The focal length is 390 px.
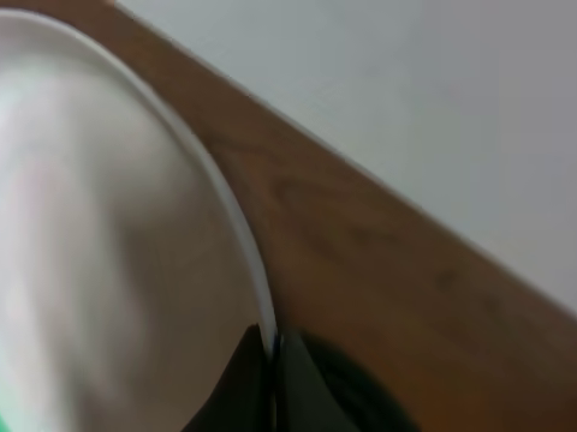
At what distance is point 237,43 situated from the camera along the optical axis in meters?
0.42

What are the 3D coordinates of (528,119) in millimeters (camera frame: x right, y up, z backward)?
(245, 99, -412)

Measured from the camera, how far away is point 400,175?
50.7 centimetres

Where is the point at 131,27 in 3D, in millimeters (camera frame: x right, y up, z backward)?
(-180, 218, -435)

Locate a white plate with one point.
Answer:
(64,228)

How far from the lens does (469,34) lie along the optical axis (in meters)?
0.36

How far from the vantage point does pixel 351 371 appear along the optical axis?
38.4 centimetres

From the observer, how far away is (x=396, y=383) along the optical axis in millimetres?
409

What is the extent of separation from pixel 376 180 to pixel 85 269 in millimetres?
438

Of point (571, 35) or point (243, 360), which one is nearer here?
point (243, 360)

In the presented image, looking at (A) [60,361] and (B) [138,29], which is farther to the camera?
(B) [138,29]

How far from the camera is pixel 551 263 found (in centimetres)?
55.6

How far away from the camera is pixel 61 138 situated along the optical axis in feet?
0.44

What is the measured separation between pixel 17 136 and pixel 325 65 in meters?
0.34

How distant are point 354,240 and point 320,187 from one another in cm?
7.6

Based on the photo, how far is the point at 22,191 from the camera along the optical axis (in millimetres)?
142

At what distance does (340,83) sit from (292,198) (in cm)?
13.7

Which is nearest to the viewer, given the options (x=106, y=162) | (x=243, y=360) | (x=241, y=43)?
(x=243, y=360)
